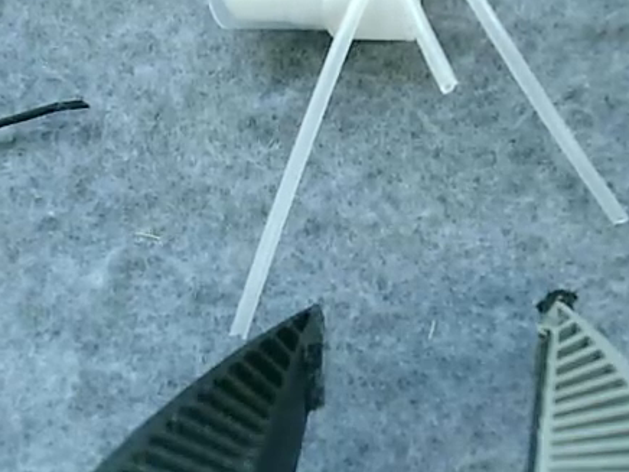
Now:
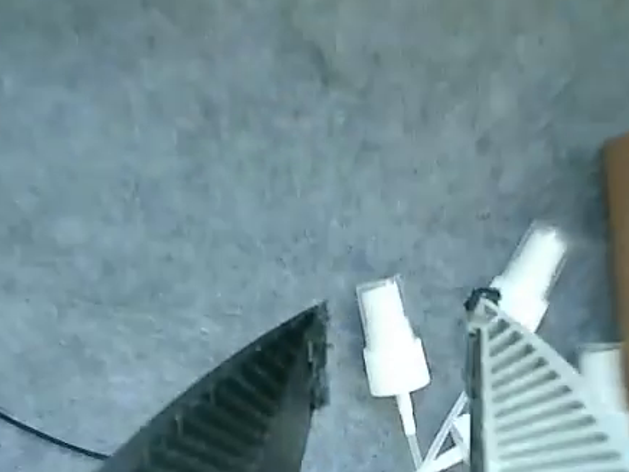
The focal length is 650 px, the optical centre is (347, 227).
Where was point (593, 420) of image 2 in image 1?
on the gripper
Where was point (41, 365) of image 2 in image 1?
out of view
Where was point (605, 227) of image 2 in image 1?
out of view
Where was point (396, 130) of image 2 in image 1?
out of view
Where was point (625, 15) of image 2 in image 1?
out of view
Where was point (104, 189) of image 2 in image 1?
out of view
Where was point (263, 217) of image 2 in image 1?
out of view
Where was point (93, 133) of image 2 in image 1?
out of view
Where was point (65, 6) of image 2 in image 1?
out of view
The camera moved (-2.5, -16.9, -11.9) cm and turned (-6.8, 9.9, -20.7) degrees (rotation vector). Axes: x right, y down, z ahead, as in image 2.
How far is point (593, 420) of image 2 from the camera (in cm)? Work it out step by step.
In image 1: it moves with the camera, so can't triangulate
Depth ≈ 9.5 cm
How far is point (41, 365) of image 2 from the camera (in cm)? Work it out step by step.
In image 1: out of view, so can't triangulate
Depth ≈ 26.0 cm
